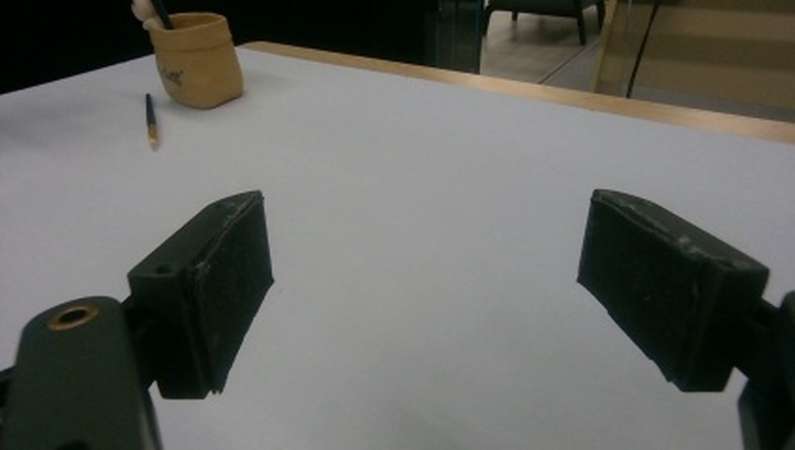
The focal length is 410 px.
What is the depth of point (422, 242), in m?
0.236
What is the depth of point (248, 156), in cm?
33.1
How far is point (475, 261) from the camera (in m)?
0.221
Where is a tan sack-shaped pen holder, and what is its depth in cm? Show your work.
Pixel: (197, 59)
Opposite edges: (158, 70), (234, 50)
Size in the image = √((234 - 158)² + (70 - 50)²) = 79 px
True size ≈ 7.8 cm
Distance from the camera = focal length · true size / size in the image = 410 · 7.8 / 79 = 40.5 cm
